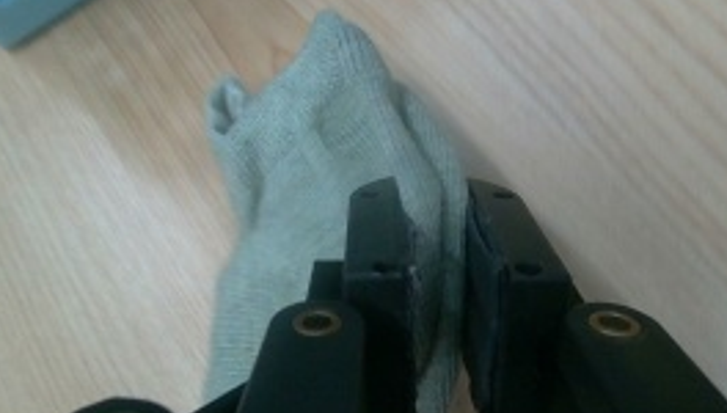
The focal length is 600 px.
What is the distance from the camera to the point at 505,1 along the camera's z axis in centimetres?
16.1

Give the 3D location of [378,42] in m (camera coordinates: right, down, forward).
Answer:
(0.004, -0.045, 0.163)

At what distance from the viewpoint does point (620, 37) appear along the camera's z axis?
15.3cm

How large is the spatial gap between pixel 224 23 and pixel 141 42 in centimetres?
2.5

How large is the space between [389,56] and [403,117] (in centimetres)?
4.7

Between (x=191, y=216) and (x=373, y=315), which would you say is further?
(x=191, y=216)

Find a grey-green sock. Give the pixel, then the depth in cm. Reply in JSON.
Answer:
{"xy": [323, 174], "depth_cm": 11.6}

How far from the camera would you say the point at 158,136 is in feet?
0.54

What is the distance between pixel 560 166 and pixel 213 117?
0.09m

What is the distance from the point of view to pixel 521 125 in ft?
0.49

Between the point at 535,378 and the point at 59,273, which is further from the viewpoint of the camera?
the point at 59,273

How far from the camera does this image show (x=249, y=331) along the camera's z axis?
4.68 inches

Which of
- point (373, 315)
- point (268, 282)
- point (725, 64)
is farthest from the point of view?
point (725, 64)

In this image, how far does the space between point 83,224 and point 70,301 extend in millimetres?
21

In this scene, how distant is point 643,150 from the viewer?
14.3cm

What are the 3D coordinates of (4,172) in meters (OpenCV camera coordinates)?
(-0.101, -0.010, 0.169)

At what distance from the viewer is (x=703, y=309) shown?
130 millimetres

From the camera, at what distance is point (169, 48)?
0.570 feet
